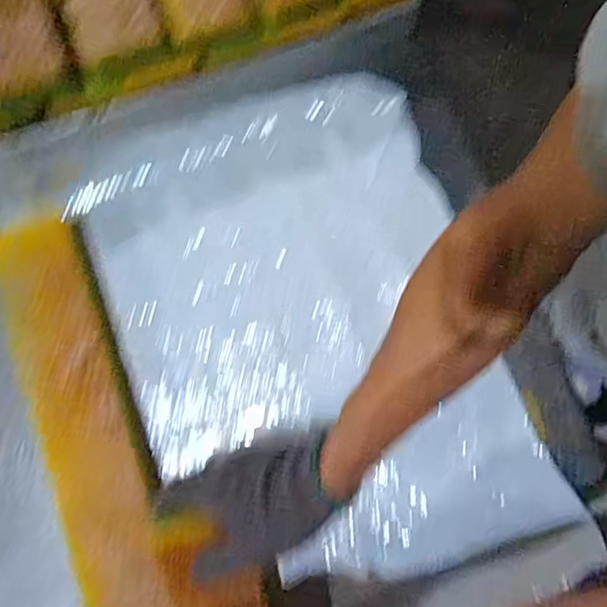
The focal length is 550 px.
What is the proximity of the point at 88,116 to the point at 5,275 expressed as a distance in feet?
0.57

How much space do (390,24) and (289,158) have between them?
0.17 meters

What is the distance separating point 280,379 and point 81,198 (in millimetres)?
270

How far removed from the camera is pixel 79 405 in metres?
0.55

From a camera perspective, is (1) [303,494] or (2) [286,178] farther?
(2) [286,178]

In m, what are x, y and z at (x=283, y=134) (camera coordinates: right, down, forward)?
(-0.019, -0.177, 0.563)

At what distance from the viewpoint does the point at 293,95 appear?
548mm

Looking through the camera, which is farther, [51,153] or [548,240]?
[51,153]

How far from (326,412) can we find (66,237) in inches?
12.30

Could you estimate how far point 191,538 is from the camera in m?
0.50

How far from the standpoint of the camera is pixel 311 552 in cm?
49.6

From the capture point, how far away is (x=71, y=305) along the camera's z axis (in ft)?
1.87

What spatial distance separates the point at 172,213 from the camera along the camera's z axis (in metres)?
0.58

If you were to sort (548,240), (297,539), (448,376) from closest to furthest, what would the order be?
(548,240)
(448,376)
(297,539)

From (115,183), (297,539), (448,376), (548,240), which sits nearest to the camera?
(548,240)

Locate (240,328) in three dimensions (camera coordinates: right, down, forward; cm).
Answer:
(-6.1, 2.2, 57.6)

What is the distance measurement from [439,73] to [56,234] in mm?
418

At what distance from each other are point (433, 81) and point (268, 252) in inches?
9.69

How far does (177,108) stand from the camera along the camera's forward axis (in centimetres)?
54.1

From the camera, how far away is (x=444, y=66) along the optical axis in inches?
20.78

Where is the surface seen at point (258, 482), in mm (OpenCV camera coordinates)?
(-38, 160, 526)

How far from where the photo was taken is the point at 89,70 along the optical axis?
0.51 metres

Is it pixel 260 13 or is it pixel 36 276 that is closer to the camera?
pixel 260 13
